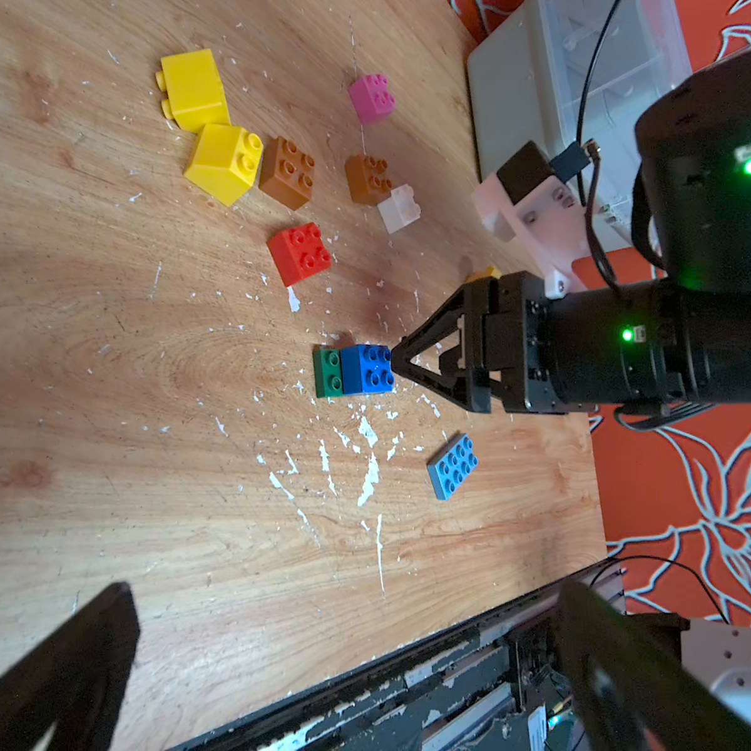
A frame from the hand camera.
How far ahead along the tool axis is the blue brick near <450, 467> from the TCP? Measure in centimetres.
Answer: 23.9 cm
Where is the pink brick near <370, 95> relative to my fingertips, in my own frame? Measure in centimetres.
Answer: right: 2.6 cm; up: 11.8 cm; forward: 37.0 cm
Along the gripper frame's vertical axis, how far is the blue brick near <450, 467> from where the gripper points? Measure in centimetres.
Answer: down: 16.4 cm
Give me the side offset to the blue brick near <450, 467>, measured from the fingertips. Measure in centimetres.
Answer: right: 9.9 cm
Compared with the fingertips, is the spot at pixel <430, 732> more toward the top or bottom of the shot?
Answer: bottom
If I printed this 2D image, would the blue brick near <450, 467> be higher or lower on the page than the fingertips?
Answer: higher
